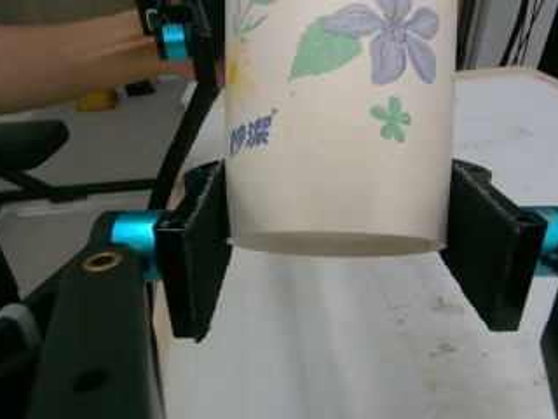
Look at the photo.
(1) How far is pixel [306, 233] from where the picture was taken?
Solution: 8 cm
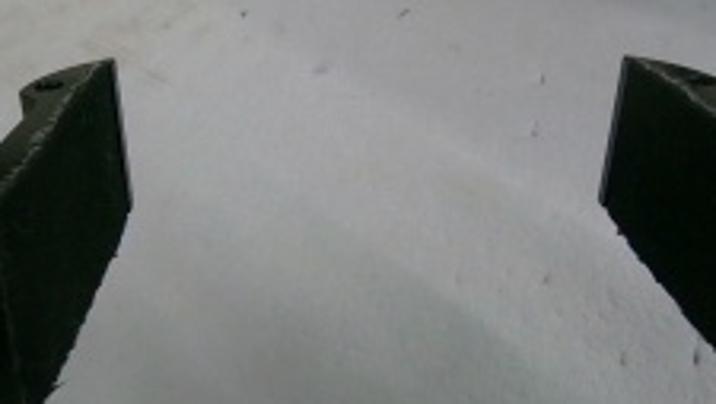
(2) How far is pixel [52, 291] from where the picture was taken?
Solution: 8 cm
